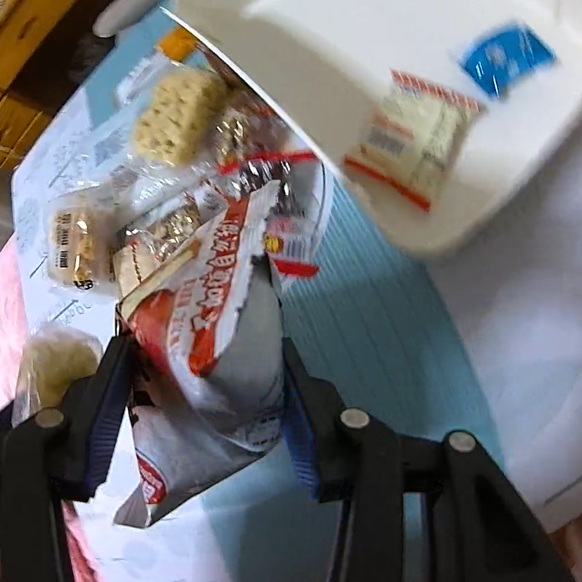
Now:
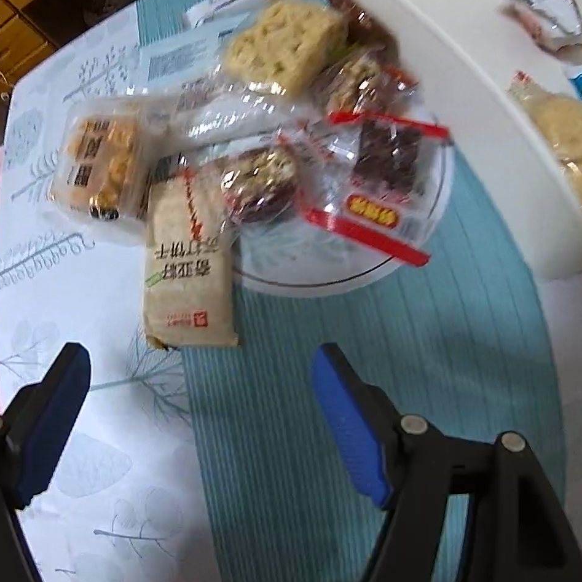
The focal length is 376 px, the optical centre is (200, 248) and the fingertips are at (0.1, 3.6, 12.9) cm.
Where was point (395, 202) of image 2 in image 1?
[278, 230]
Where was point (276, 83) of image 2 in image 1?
[168, 160]
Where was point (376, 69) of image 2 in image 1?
[243, 118]
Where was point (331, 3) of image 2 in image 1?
[207, 60]
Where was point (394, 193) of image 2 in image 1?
[274, 223]
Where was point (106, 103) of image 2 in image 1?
[66, 198]
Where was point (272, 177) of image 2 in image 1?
[180, 236]
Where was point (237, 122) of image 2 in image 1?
[160, 190]
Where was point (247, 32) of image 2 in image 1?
[144, 116]
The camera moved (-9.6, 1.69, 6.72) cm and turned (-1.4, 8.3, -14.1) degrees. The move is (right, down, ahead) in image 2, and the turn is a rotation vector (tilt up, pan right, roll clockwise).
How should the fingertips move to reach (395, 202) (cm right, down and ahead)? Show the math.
Same point in image 1: (278, 230)
Lens distortion: too large to triangulate
Depth: about 20.1 cm
Right of the camera: about 11.6 cm
Down from the camera: about -2.7 cm
From the fingertips = (right, down, depth) - fingertips = (11.6, -2.7, 20.1) - (0.1, 3.6, 12.9) = (11.5, -6.3, 7.2) cm
Would closing now pinch that exact spot? no
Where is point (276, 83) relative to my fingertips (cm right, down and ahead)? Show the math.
Same point in image 1: (168, 160)
Lens distortion: noticeable, but triangulation still works here
Corrected for the turn = (168, 160) rotated by (1.4, -8.3, 14.1) degrees = (137, 136)
Shift in x = 137 - 276 = -139 px
Pixels from centre = 137 - 200 = -63 px
Depth = (focal length * move right - pixels from centre * move ahead) / shift = (376 * (-9.6) - (-63) * 6.72) / (-139) = (-3609.6 - (-423.36)) / (-139) = -3186.24 / (-139) = 22.9 cm
Right of the camera: about 5.0 cm
Down from the camera: about -10.9 cm
From the fingertips = (right, down, depth) - fingertips = (5.0, -10.9, 22.9) - (0.1, 3.6, 12.9) = (4.9, -14.5, 10.0) cm
Would closing now pinch that exact spot? no
